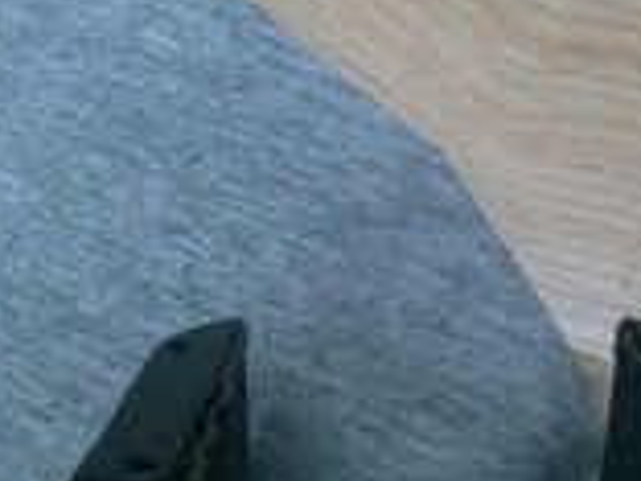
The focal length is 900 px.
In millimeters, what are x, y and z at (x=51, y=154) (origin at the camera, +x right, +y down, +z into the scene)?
(-35, -11, 121)

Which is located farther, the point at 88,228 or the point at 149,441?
the point at 88,228

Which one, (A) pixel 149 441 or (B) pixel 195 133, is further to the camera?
(B) pixel 195 133

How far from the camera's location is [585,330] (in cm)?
11.3

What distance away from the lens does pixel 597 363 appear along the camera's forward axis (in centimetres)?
11.2

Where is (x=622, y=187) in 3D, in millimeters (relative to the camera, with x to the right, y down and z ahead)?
(40, -7, 119)

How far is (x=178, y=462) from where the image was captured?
0.07 metres

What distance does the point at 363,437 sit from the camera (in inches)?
4.21

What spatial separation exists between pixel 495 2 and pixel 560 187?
0.03 m

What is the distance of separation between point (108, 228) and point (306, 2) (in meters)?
0.04

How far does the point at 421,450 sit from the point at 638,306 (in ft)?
0.11

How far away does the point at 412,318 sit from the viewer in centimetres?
11.0

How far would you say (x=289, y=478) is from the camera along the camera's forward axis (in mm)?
107

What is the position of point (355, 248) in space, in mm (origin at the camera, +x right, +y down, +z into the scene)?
(5, 1, 113)

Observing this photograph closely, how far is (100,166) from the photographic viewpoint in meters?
0.12

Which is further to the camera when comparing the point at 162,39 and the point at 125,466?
the point at 162,39

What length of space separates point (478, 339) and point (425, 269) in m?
0.01

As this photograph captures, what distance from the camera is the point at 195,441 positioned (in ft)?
0.24

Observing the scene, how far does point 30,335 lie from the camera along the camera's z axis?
0.378 feet

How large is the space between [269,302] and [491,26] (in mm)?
50
